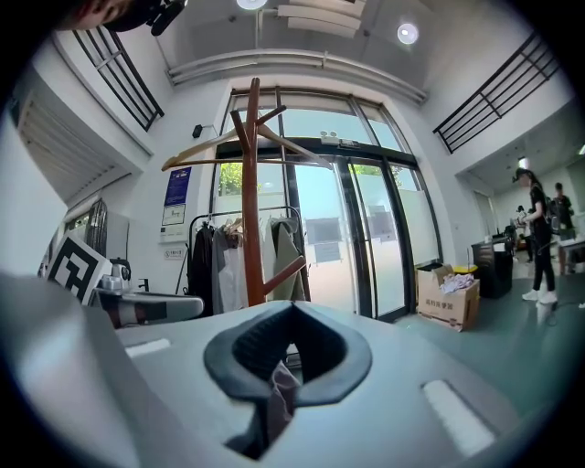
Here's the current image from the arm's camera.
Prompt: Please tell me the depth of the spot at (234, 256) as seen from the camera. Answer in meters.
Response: Looks like 1.08 m.

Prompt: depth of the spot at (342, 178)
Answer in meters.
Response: 1.71 m or so.

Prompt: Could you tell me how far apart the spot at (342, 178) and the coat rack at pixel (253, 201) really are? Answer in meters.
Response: Somewhere around 1.77 m.

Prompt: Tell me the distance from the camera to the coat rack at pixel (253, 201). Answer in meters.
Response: It's roughly 0.24 m from the lens.

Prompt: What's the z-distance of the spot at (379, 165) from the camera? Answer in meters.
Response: Estimated at 1.87 m.

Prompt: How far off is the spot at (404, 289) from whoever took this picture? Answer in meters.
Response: About 1.57 m.

